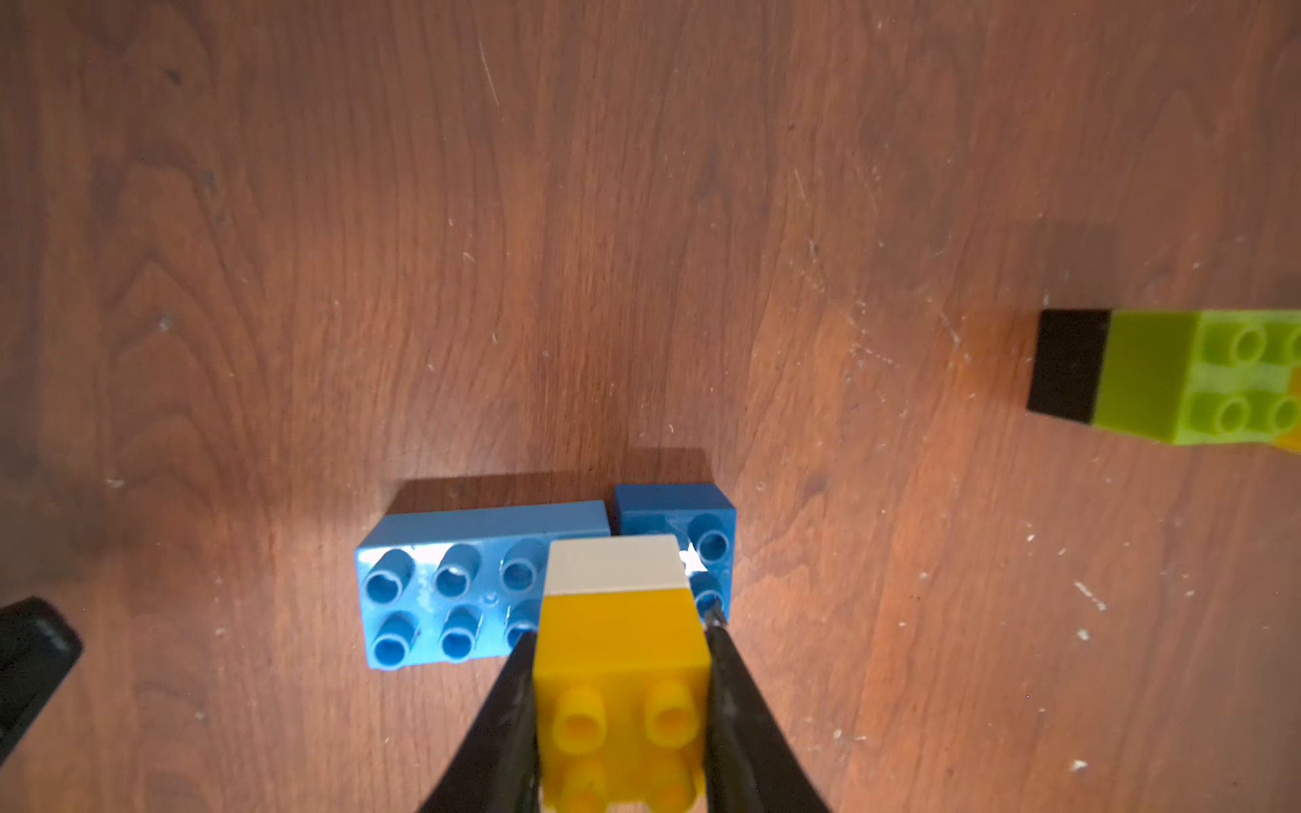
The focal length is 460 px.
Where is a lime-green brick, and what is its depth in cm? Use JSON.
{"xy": [1163, 374], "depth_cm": 11.9}
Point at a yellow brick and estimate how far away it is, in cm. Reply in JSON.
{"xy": [621, 662], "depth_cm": 7.5}
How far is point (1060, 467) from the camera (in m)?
0.160
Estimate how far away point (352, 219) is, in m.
0.114
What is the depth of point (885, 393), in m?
0.146
